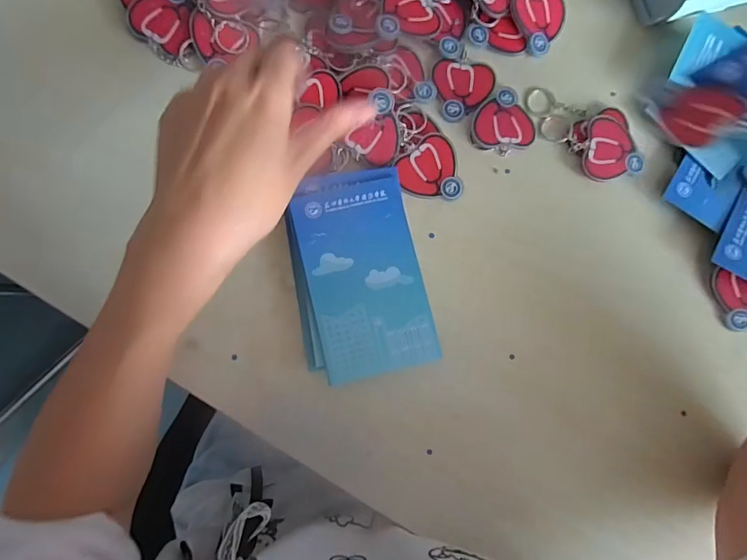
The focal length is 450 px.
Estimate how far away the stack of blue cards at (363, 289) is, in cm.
32.4
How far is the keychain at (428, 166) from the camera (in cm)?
34.4
